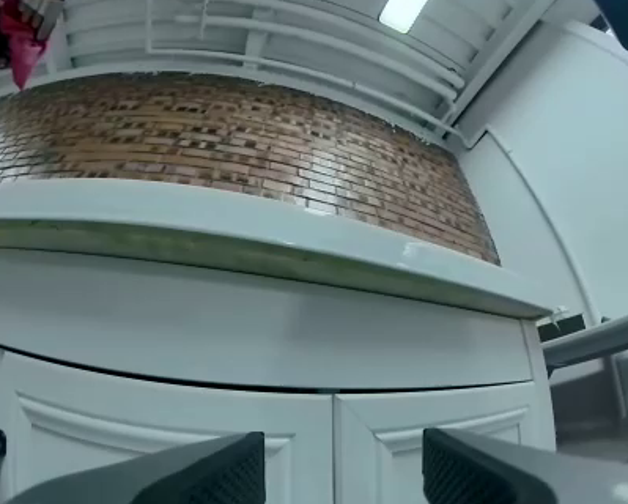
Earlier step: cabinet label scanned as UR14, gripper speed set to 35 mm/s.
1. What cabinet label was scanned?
It was UR14.
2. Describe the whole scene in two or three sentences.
A low, wide-angle view looks up at a white cabinet with panelled doors and a white top. Behind it is a brown brick-patterned wall, with a white wall to the right and white pipes and a bright light overhead. Dark gripper fingers show at the bottom edge.
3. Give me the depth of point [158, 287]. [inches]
Approx. 6.8 inches.
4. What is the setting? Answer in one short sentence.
It is an indoor space with a white cabinet in front of a brick-patterned wall.
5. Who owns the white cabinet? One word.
Unknown
